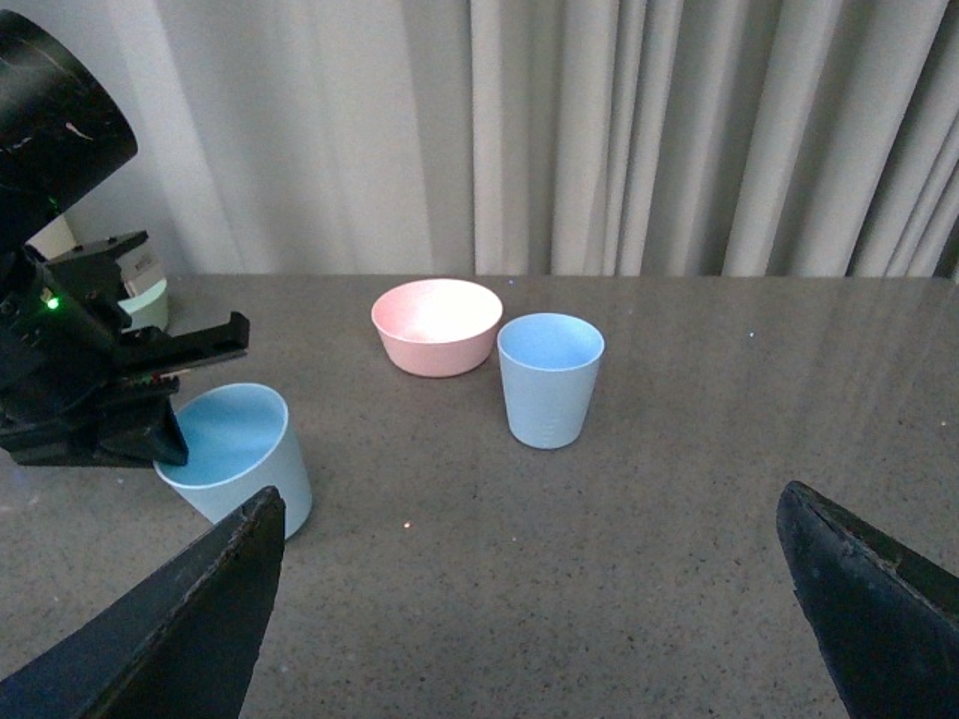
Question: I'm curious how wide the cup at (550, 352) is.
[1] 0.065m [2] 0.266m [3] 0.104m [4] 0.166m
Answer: [1] 0.065m

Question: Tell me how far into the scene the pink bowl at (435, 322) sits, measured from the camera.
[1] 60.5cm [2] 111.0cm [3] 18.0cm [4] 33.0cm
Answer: [1] 60.5cm

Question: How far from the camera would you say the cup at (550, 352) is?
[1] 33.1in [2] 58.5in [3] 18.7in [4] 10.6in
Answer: [3] 18.7in

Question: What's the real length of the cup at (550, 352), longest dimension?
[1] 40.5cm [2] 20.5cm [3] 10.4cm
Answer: [3] 10.4cm

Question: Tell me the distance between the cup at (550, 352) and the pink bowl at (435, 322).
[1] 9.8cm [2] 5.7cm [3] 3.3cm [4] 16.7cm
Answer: [4] 16.7cm

